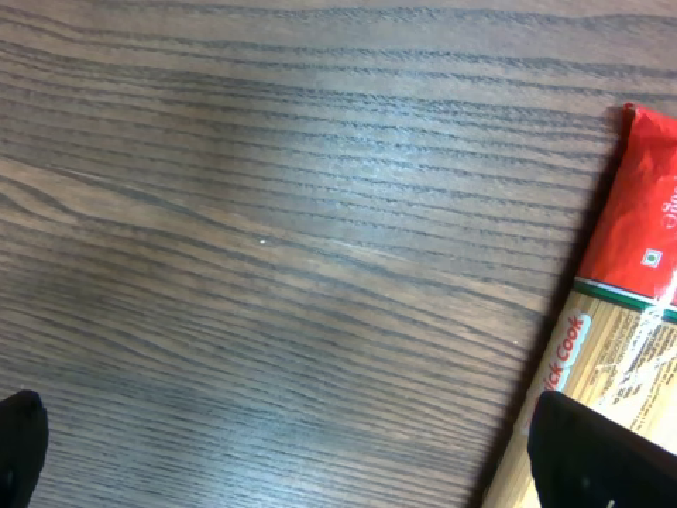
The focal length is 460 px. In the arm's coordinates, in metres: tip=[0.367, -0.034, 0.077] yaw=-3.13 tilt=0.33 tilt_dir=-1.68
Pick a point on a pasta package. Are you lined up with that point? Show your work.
Pasta package: pixel (638, 352)
Spot straight below the gripper: (270, 313)
Offset right in the image ≈ 0.134 m
Offset up in the image ≈ -0.010 m
Image right, in the arm's axes = (cos(yaw), sin(yaw)) = (cos(-3.13), sin(-3.13)) = (-1.000, -0.012)
Image up, in the arm's axes = (-sin(yaw), cos(yaw)) = (0.012, -1.000)
Move = offset right × image right + offset up × image up = 0.134 × (-1.000, -0.012) + (-0.010) × (0.012, -1.000) = (-0.134, 0.008) m
Target = tip + move = (0.367, -0.034) + (-0.134, 0.008) = (0.233, -0.026) m
Length of the move = √((-0.134)² + 0.008²) = 0.134 m
Lined up (within 0.02 m)? 0.134 ≥ 0.02, so no
